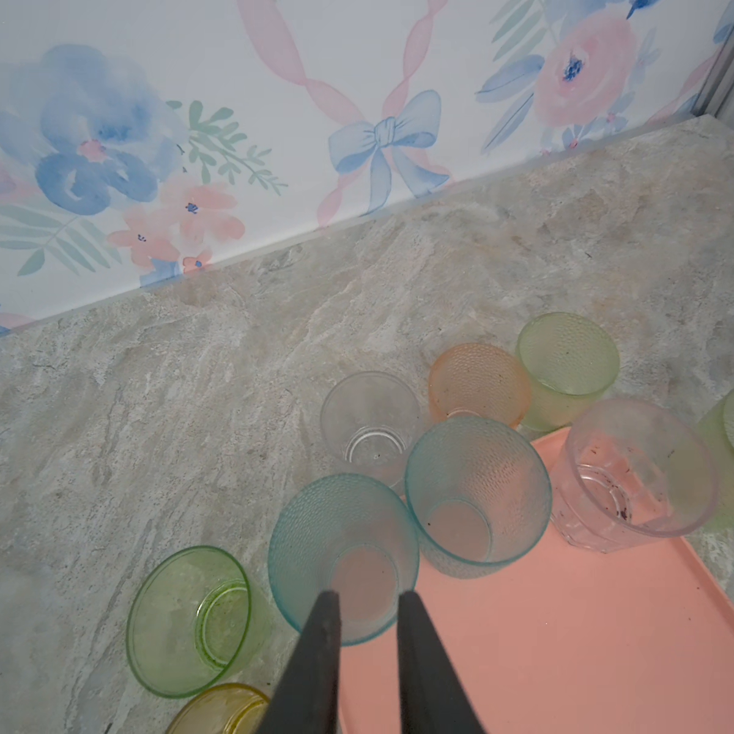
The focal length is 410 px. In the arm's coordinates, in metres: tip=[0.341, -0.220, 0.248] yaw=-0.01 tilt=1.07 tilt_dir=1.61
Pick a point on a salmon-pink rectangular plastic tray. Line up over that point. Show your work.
Salmon-pink rectangular plastic tray: at (586, 640)
Spot straight below the gripper: (395, 658)
Offset right in the image ~ 0.132 m
Offset up in the image ~ 0.008 m
Image right, in the arm's axes = (cos(yaw), sin(yaw)) = (cos(-0.01), sin(-0.01)) = (1.000, -0.010)
Image up, in the arm's axes = (-sin(yaw), cos(yaw)) = (0.010, 1.000)
Move = offset right * image right + offset up * image up = 0.132 * (1.000, -0.010) + 0.008 * (0.010, 1.000) = (0.132, 0.007) m
New position = tip + move = (0.341, -0.220) + (0.132, 0.007) = (0.473, -0.213) m
Length of the move = sqrt(0.132**2 + 0.007**2) = 0.132 m
Already lined up (within 0.02 m)? 0.132 >= 0.02, so no
